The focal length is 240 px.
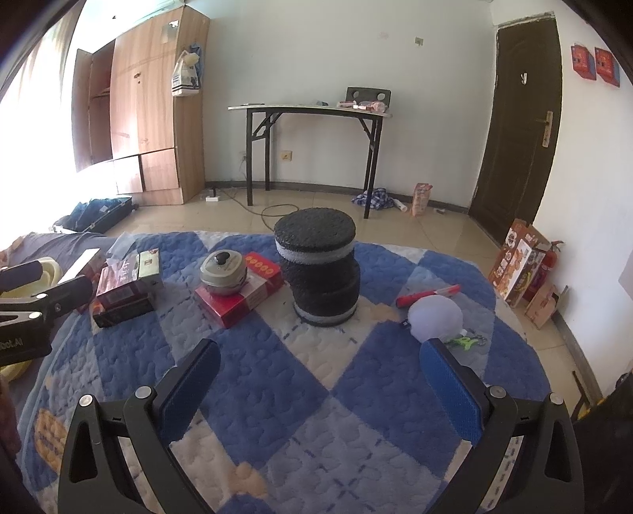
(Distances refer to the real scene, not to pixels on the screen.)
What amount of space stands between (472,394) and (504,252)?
4.475ft

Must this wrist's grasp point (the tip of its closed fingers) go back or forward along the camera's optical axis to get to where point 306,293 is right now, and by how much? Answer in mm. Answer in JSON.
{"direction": "forward", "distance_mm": 82}

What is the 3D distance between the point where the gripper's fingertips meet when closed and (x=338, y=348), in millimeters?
96

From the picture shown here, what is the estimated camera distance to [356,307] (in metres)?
0.257

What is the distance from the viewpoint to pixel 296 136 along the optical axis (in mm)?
1797

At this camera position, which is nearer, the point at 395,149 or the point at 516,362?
the point at 516,362

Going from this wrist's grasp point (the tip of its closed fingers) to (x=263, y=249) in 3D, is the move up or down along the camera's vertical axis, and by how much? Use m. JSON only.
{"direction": "up", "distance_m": 0.065}

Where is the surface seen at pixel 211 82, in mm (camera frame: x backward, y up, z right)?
(-1467, 1549, -931)

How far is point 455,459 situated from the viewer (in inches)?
5.01

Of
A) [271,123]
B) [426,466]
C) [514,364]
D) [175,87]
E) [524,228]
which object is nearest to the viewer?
[426,466]

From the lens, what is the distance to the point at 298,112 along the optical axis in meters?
1.441

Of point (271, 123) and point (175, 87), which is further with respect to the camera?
point (271, 123)

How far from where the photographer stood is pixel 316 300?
0.215m

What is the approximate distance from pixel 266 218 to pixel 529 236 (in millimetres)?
1552

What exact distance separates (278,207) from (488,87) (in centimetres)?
209.6

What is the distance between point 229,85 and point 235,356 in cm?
215.2

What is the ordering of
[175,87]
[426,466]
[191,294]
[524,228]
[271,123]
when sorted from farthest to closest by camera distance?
[271,123]
[175,87]
[524,228]
[191,294]
[426,466]

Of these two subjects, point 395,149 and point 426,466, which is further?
point 395,149

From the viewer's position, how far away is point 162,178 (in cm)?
155.1

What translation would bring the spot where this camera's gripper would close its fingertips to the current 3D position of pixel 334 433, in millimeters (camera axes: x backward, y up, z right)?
(-25, -86, 7)

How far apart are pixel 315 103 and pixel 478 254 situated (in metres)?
1.648

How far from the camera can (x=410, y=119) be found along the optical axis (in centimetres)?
163.1

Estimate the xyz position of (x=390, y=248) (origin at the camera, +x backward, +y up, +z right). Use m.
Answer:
(-0.350, 0.028, 0.098)

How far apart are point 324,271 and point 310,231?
0.033 m

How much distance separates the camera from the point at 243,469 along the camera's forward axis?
12.4 cm

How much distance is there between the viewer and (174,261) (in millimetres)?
327

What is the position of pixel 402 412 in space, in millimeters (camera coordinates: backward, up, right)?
(-166, -115, 64)
